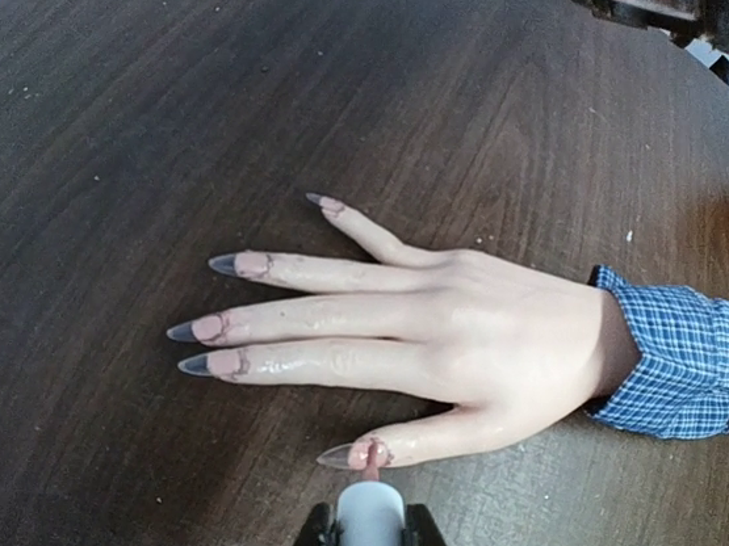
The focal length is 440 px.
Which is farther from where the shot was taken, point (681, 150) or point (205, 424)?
point (681, 150)

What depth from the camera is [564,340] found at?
0.168 m

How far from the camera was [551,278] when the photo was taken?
0.618 ft

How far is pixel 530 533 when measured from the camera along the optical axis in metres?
0.167

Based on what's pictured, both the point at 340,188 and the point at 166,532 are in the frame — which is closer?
the point at 166,532

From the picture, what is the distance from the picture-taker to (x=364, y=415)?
17.5 centimetres

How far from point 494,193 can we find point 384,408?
0.429 feet

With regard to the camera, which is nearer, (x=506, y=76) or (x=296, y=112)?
(x=296, y=112)

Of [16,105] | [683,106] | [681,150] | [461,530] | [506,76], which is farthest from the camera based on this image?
[683,106]

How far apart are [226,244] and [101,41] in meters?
0.179

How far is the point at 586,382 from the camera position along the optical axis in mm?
167

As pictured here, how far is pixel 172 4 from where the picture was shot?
24.9 cm

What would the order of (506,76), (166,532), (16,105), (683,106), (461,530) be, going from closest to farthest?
(166,532) → (461,530) → (16,105) → (506,76) → (683,106)

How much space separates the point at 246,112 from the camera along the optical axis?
0.727ft

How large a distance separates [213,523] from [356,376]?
0.083 metres

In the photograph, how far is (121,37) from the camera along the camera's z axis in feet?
0.753

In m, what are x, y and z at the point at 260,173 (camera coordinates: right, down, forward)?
(-0.050, -0.049, 0.209)

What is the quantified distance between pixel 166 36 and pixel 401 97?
15.5 centimetres

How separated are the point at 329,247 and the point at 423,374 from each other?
75 mm

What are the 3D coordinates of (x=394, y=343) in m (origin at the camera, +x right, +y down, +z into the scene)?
(0.011, 0.026, 0.162)

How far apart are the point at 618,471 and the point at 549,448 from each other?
4.8 centimetres

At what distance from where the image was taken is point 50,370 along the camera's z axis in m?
0.153

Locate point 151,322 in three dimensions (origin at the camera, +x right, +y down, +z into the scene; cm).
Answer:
(-9.0, 2.0, 17.1)
